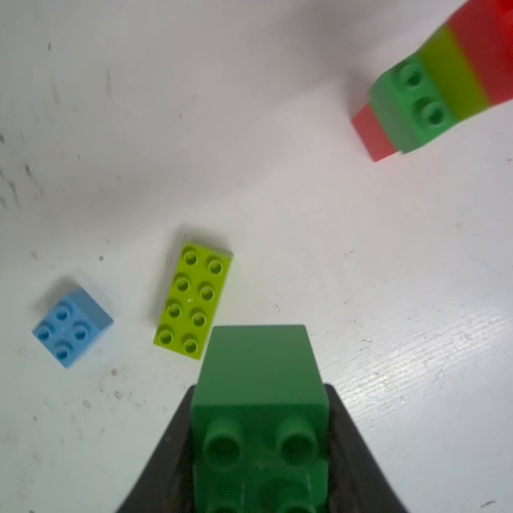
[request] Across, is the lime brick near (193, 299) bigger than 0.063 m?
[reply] No.
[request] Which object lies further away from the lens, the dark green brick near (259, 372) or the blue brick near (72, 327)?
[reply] blue brick
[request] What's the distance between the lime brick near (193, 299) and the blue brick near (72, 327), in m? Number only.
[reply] 0.078
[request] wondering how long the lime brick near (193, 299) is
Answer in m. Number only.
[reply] 0.064
